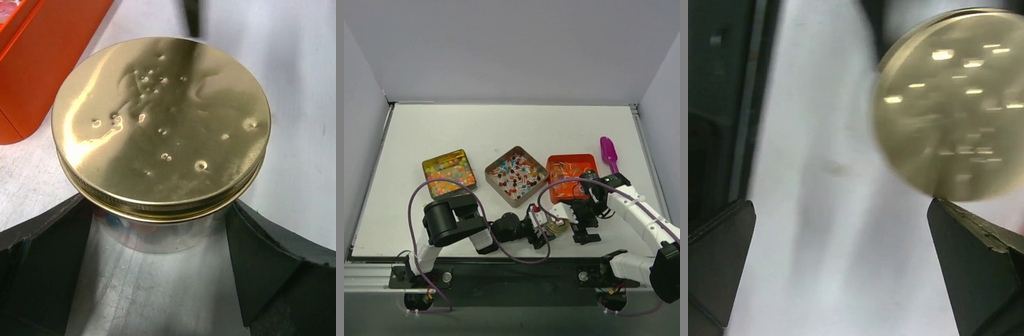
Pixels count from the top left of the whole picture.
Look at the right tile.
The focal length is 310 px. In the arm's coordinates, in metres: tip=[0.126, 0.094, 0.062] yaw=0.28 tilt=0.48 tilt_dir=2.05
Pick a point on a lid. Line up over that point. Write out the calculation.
Lid: pixel (977, 102)
Going straight down, the gripper lands at: (846, 155)
Offset right in the image ≈ 0.057 m
Offset up in the image ≈ 0.050 m
Image right, in the arm's axes = (cos(yaw), sin(yaw)) = (cos(0.28), sin(0.28)) = (0.961, 0.276)
Image up, in the arm's axes = (-sin(yaw), cos(yaw)) = (-0.276, 0.961)
Move = offset right * image right + offset up * image up = 0.057 * (0.961, 0.276) + 0.050 * (-0.276, 0.961) = (0.041, 0.064) m
Goal = tip + move = (0.126, 0.094) + (0.041, 0.064) = (0.167, 0.158) m
Distance to move = sqrt(0.041^2 + 0.064^2) = 0.076 m
Lined up before the move (within 0.02 m)? 0.076 >= 0.02, so no
